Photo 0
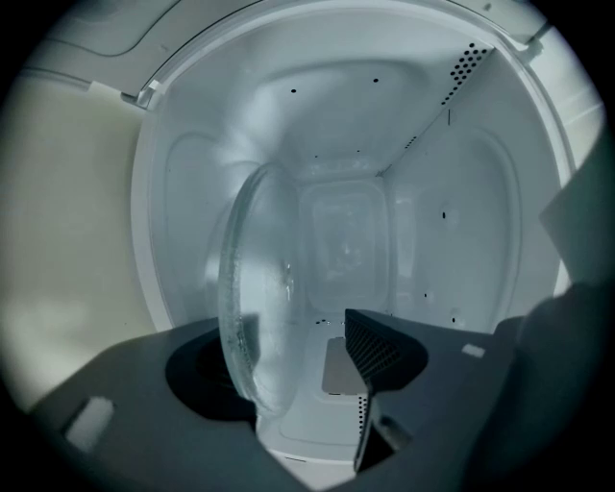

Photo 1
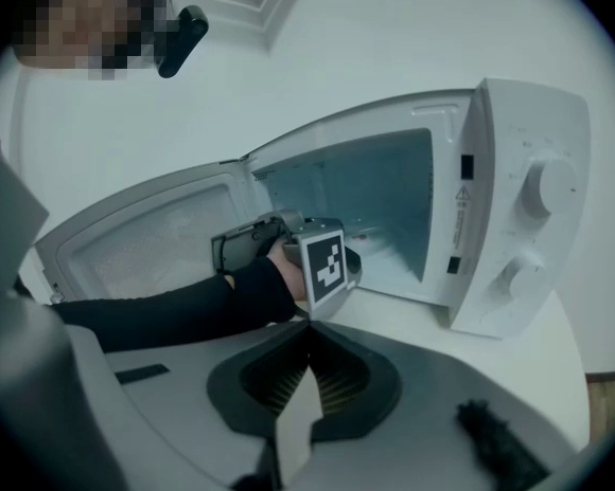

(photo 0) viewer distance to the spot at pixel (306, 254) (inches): 11.2
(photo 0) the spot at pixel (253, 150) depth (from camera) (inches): 4.9
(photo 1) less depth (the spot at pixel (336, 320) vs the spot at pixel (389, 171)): spot at pixel (336, 320)
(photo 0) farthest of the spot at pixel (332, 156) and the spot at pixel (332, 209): spot at pixel (332, 209)
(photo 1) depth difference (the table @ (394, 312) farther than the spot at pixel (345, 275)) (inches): 2.6
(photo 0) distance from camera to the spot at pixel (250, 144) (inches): 4.5
